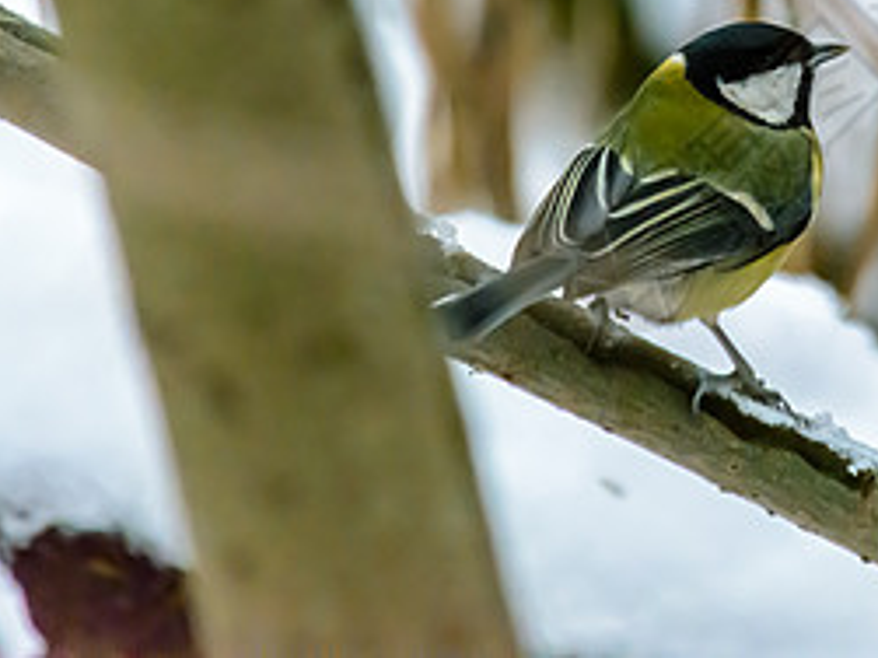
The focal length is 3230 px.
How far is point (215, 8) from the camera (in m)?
0.403
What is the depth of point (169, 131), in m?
0.402
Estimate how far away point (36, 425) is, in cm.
68.8
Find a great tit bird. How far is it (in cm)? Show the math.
Pixel: (676, 194)
Edges: (449, 337), (844, 47)
Apparent size = √((844 - 449)² + (337 - 47)²) = 490 px
Actual size ≈ 12.8 cm
Depth = focal length × actual size / apparent size = 3230 × 12.8 / 490 = 84.4 cm
